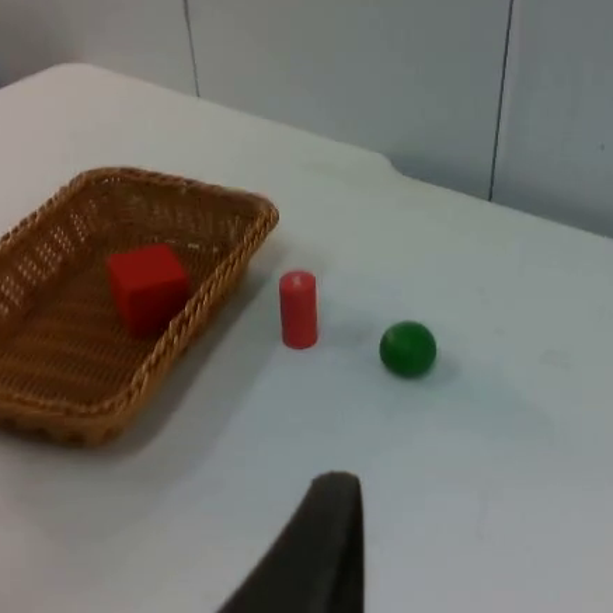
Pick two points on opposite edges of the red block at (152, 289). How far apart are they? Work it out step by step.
Physical size ≈ 6.0 cm
Edges: (113, 299), (188, 281)
Size in the image = √((188 - 113)² + (299 - 281)²) = 77 px
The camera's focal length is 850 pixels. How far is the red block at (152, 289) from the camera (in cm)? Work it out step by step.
Distance = focal length · physical size / size in the image = 850 · 6.0 / 77 = 66.2 cm
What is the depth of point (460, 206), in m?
0.892
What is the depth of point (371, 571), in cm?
53.3
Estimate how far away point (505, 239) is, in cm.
84.5
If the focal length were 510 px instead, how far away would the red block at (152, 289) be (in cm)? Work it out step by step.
Distance = focal length · physical size / size in the image = 510 · 6.0 / 77 = 39.7 cm
